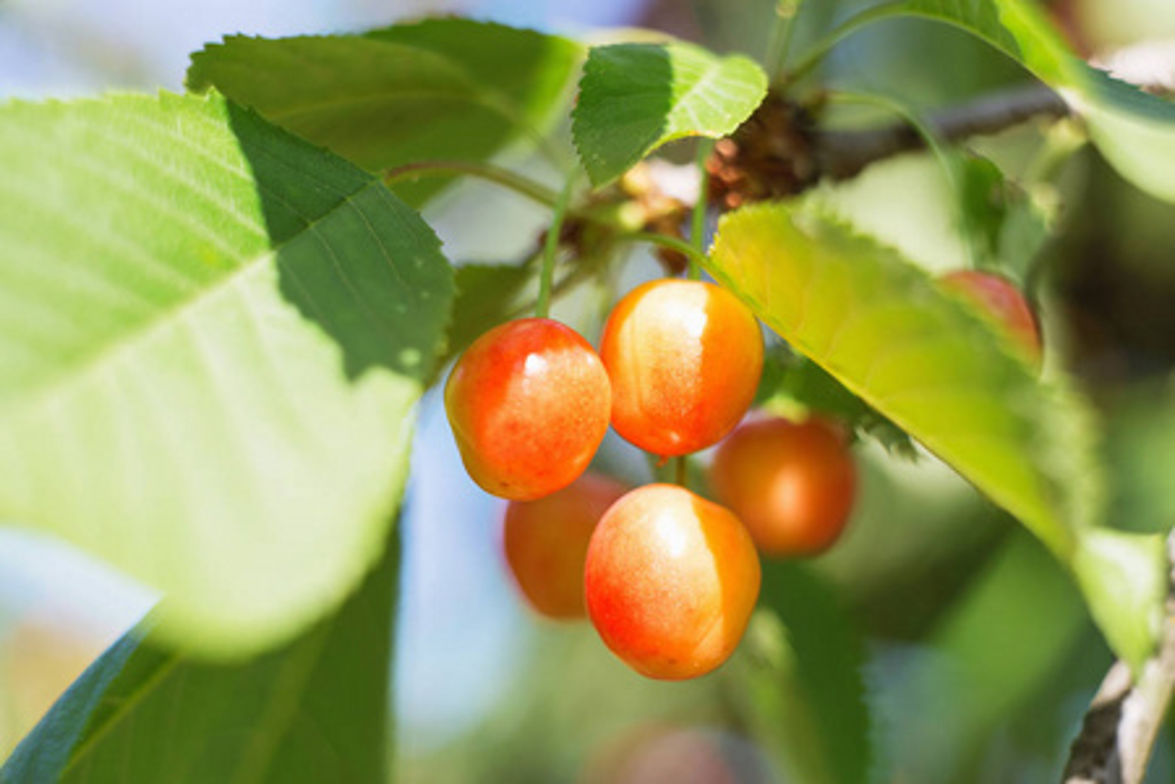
[request] How far away does the ripe cherry at pixel (672, 581) sit from the point where this was shot? Tell me briefly.
[reply] Maybe 20.9 centimetres.
[request] Compare the spot at (246, 398) with the spot at (403, 231): which one is closer to the camera? Answer in a sentence.
[reply] The spot at (246, 398) is closest.
[request] Can you tell how far the green leaf at pixel (928, 377) is from the camera? Tell me briefly.
[reply] 18.1 centimetres, roughly.
[request] how far away is the spot at (56, 145) from the camera in this shot
Tell me briefly.
[reply] Depth: 18.8 centimetres.
